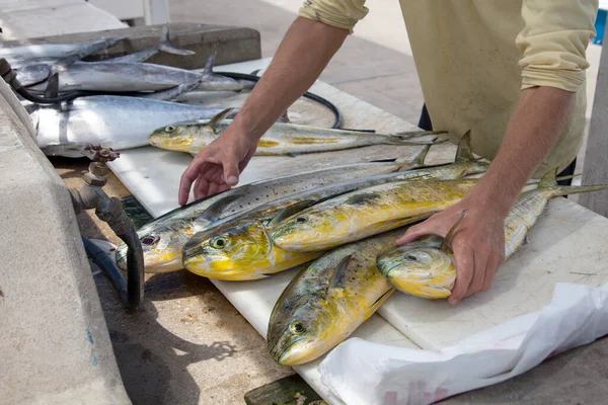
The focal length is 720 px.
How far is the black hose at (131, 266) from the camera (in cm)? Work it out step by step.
Endpoints: (128, 227), (139, 304)
Actual size: about 19.9 cm
Size in the image = sqrt((139 - 128)^2 + (304 - 227)^2) = 78 px
Distance = focal length * actual size / size in the image = 720 * 19.9 / 78 = 183.7 cm
